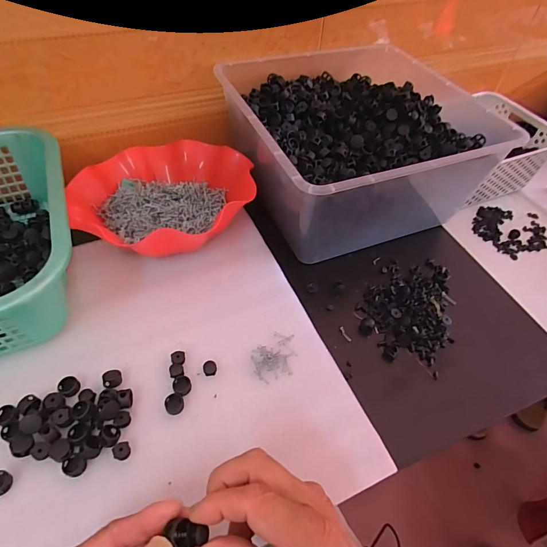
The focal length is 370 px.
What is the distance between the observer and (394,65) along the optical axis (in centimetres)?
59.5

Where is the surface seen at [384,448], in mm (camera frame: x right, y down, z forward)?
(98, 154, 330)

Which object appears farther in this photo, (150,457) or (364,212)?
(364,212)

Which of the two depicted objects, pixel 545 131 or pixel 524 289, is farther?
pixel 545 131

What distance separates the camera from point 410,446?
0.344 metres

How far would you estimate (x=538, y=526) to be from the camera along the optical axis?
0.963m

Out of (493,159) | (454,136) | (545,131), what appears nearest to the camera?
(493,159)

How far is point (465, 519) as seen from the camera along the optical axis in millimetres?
1011

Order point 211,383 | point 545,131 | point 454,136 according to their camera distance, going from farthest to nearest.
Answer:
point 545,131 → point 454,136 → point 211,383

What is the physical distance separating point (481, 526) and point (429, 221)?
954 millimetres

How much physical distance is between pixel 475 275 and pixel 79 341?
47.8 centimetres

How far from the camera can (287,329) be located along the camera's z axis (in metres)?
0.401

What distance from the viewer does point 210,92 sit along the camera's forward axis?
0.556m

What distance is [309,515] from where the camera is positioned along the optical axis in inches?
8.34

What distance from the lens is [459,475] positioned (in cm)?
106.7

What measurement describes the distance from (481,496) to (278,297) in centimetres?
102.0

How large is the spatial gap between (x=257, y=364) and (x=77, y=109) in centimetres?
41.2

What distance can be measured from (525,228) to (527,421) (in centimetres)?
81.3

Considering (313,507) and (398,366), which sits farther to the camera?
(398,366)

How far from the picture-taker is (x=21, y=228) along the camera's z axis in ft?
1.548

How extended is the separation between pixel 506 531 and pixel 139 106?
1.324m

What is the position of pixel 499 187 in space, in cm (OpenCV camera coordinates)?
(43.9, -16.6, 72.6)

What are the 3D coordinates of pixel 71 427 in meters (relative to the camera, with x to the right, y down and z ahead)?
(-0.176, 0.134, 0.326)
